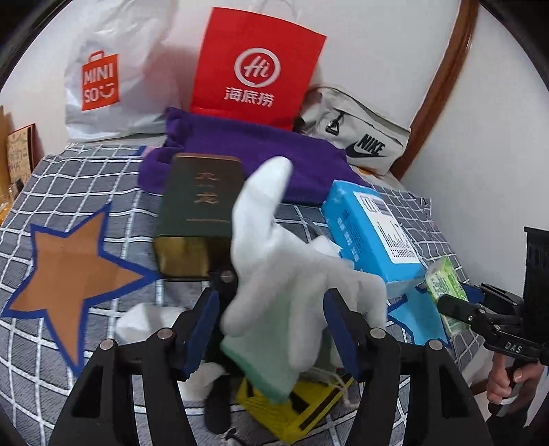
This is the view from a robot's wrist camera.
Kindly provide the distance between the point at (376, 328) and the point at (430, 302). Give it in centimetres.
roughly 27.2 cm
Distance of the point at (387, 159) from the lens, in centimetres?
It's roughly 49.5 cm from the lens.
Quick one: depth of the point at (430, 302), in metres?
Roughly 0.246 m from the viewpoint.
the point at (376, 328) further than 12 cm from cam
no
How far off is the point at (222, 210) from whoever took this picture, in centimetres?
Depth: 16.0 cm.
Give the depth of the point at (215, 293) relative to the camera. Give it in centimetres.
Roughly 10.7 cm from the viewpoint.
